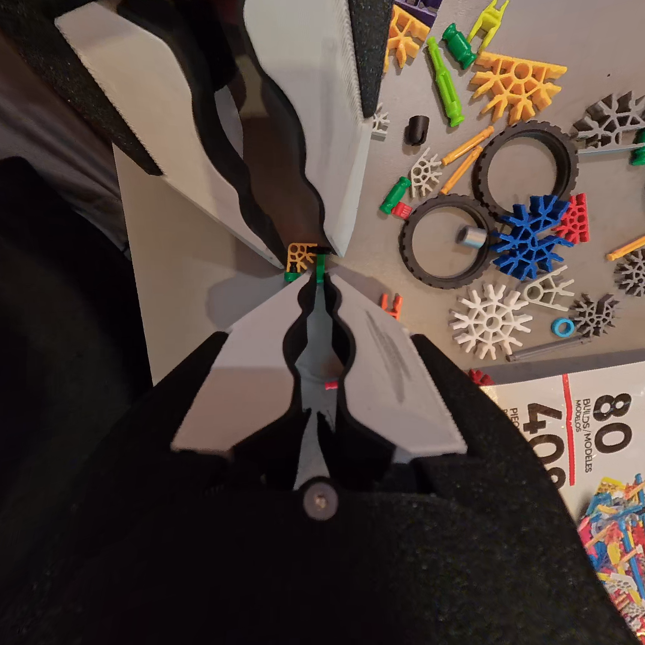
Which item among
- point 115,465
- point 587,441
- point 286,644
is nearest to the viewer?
point 286,644

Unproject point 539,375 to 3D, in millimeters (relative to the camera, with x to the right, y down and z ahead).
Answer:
(114, 27, 159)

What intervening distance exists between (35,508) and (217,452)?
0.516ft

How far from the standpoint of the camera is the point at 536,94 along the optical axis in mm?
128

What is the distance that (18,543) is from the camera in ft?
0.481

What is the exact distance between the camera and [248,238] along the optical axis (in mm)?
121

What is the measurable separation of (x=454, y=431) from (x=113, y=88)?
0.404 feet

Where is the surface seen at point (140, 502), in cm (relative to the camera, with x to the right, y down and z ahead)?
(-3.3, 3.2, 5.6)

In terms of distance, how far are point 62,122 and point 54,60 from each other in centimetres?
21.5

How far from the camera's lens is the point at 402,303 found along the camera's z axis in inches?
6.08

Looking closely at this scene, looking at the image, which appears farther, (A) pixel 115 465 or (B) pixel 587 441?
(B) pixel 587 441

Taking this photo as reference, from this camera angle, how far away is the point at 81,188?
0.237 m

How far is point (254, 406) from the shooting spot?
2.89 inches

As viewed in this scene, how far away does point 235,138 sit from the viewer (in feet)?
0.418

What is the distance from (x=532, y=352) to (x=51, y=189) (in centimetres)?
33.1

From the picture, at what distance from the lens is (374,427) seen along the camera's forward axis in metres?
0.069

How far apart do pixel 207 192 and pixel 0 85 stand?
0.261m

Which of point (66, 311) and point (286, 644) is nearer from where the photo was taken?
point (286, 644)

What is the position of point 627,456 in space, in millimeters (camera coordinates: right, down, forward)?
(155, 67, 156)

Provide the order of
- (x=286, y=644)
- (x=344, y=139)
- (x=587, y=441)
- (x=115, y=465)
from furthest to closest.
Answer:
1. (x=587, y=441)
2. (x=344, y=139)
3. (x=115, y=465)
4. (x=286, y=644)

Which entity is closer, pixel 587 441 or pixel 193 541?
pixel 193 541

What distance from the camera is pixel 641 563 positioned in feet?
0.564

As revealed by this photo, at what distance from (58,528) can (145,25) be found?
0.216 meters
